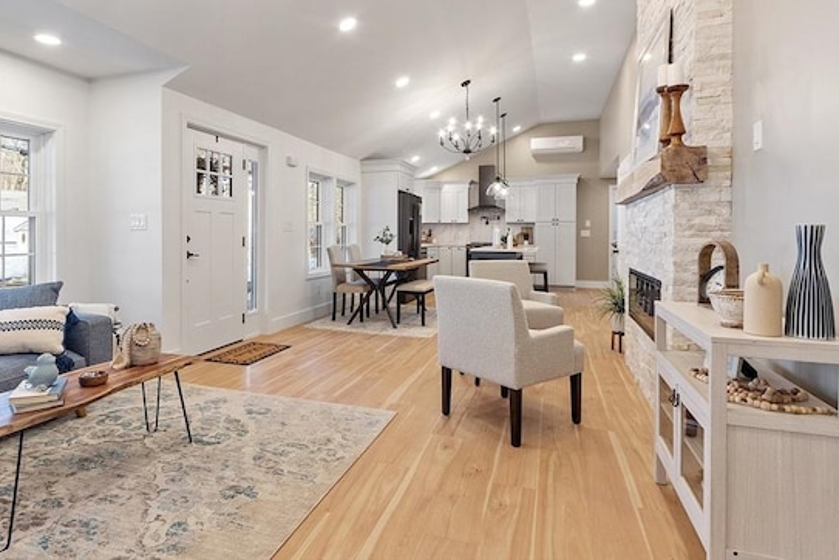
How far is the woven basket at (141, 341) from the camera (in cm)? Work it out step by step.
Endpoints: (141, 322), (141, 366)
True size ≈ 23.0 cm
Size in the image = 366 − 322 = 44 px
Focal length ≈ 480 px
Depth = focal length × true size / size in the image = 480 × 23.0 / 44 = 250.9 cm
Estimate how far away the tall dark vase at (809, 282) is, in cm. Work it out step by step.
Endpoints: (810, 224), (809, 339)
True size ≈ 33.9 cm
Size in the image = √((810 − 809)² + (339 − 224)²) = 115 px
Depth = focal length × true size / size in the image = 480 × 33.9 / 115 = 141.5 cm
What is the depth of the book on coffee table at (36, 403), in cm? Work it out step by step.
Endpoints: (9, 403), (64, 397)
True size ≈ 21.8 cm
Size in the image = √((64 − 9)² + (403 − 397)²) = 55 px
Depth = focal length × true size / size in the image = 480 × 21.8 / 55 = 190.3 cm
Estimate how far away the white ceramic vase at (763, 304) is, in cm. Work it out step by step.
Endpoints: (764, 263), (763, 337)
True size ≈ 22.7 cm
Size in the image = √((764 − 763)² + (337 − 263)²) = 74 px
Depth = focal length × true size / size in the image = 480 × 22.7 / 74 = 147.2 cm
